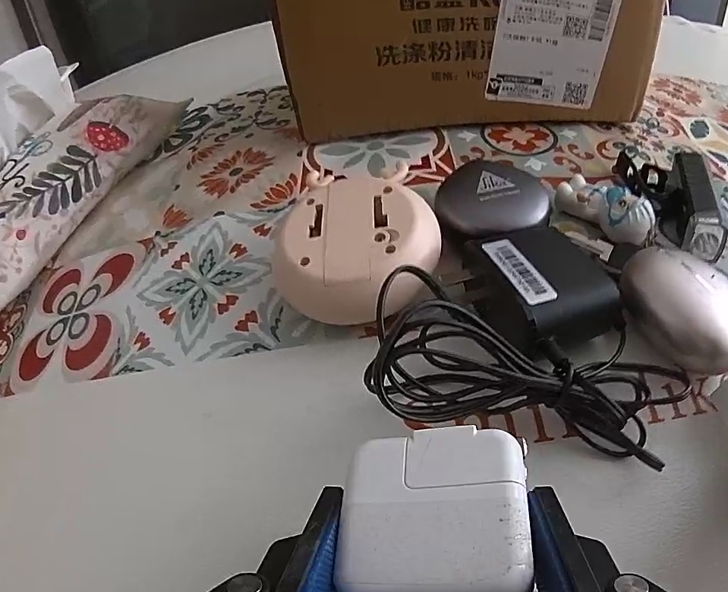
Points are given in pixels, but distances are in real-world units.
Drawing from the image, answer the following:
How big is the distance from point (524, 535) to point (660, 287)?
0.409ft

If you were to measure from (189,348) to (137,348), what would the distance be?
3.3 centimetres

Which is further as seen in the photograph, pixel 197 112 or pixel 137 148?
pixel 197 112

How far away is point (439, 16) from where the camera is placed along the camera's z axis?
0.784ft

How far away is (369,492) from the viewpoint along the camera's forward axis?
9.9 centimetres

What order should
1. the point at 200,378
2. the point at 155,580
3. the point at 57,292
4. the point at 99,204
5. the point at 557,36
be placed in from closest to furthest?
the point at 155,580 → the point at 200,378 → the point at 557,36 → the point at 57,292 → the point at 99,204

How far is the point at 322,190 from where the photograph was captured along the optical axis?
0.206 meters

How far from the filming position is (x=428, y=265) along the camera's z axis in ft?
0.597

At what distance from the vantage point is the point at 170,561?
5.71 inches

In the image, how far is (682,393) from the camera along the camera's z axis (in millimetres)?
152

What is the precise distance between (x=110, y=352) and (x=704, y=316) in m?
0.274

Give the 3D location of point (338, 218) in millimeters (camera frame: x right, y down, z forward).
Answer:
(-11, -32, 193)

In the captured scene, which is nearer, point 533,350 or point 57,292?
point 533,350

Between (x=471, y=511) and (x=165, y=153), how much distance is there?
0.360 m

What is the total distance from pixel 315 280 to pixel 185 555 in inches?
4.56

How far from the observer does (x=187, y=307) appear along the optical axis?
22.6 cm

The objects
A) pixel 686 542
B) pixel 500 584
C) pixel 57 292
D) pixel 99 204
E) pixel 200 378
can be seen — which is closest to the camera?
pixel 500 584

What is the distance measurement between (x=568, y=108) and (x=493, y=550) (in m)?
0.291

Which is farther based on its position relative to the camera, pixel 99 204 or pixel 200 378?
pixel 99 204

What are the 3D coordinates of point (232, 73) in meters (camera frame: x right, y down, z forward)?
(-0.148, -0.244, 0.454)

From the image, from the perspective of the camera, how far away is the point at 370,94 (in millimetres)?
280

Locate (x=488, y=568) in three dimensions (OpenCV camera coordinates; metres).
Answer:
(0.024, 0.054, 0.080)

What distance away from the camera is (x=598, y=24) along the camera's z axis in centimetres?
23.0
